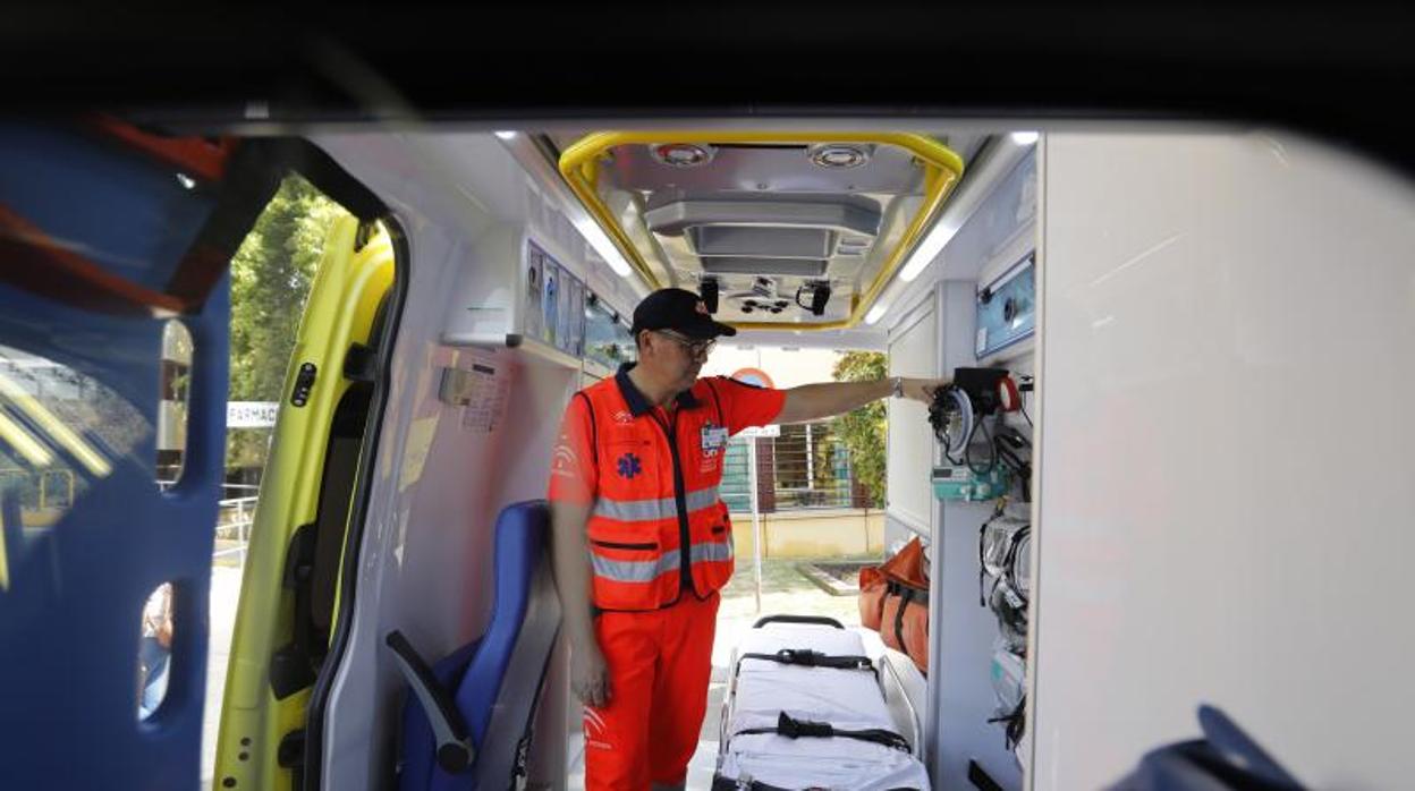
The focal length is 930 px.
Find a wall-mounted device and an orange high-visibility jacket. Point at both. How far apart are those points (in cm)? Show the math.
Wall-mounted device: at (965, 442), depth ≈ 240.1 cm
Orange high-visibility jacket: at (654, 485), depth ≈ 222.0 cm
Difference in the image plane ≈ 79.8 cm
Depth difference = 240.1 - 222.0 = 18.1 cm
Total distance = √(difference in the image plane² + depth difference²) = √(79.8² + 18.1²) = 81.8 cm
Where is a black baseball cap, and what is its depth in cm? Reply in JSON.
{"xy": [678, 314], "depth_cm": 221.9}
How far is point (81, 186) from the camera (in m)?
1.133
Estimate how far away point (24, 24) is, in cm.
74.7
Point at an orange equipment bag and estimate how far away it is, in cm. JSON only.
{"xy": [899, 602], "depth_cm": 335.4}
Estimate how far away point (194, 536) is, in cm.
132.5
